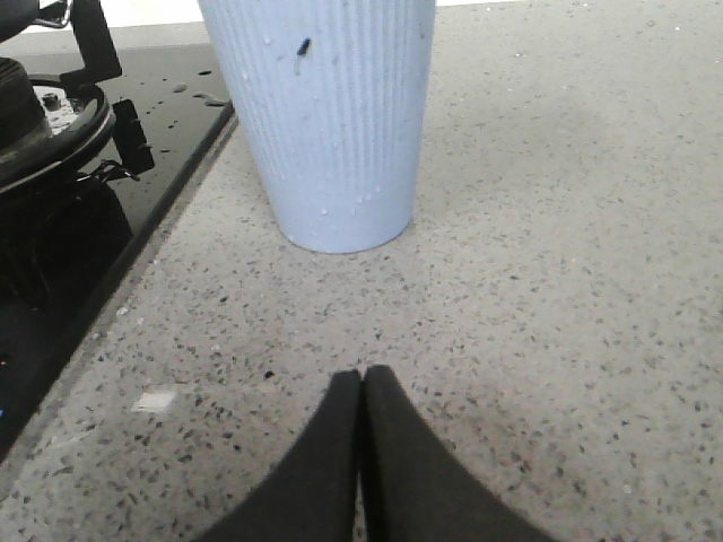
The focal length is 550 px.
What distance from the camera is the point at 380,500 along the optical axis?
0.078 m

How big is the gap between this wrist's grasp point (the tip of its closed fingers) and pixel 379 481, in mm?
40

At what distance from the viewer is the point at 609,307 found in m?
0.179

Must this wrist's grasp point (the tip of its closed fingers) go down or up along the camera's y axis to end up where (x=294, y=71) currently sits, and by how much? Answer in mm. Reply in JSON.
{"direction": "up", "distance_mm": 84}

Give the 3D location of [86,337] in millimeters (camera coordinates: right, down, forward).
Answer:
(-93, 26, 186)

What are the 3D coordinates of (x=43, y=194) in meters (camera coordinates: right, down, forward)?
(-0.148, -0.030, 0.257)

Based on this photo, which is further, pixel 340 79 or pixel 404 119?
pixel 404 119

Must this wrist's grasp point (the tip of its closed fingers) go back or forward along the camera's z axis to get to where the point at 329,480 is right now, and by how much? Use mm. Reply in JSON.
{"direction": "back", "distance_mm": 44}

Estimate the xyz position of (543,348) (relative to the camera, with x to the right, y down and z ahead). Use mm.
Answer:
(54, 27, 167)

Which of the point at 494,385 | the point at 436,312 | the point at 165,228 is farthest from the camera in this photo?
the point at 165,228

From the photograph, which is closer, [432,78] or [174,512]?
[174,512]

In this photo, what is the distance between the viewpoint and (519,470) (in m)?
0.136

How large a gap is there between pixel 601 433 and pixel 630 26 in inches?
14.47

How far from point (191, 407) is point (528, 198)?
15.6 centimetres

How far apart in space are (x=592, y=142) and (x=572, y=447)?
0.575ft

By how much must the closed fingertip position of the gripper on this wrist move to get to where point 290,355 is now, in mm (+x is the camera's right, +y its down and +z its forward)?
(-24, -2, 55)

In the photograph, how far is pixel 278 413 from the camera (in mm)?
155

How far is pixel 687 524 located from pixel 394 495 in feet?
0.298

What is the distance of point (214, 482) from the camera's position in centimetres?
14.0

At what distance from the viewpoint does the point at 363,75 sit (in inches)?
6.28

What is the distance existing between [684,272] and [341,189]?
0.120m

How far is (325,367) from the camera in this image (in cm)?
16.8

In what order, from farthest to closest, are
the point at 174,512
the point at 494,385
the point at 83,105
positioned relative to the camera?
the point at 83,105 > the point at 494,385 > the point at 174,512

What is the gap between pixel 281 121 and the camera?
0.171 metres

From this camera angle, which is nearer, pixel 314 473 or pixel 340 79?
pixel 314 473

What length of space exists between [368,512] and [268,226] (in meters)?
0.152

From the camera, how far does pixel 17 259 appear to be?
8.51 inches
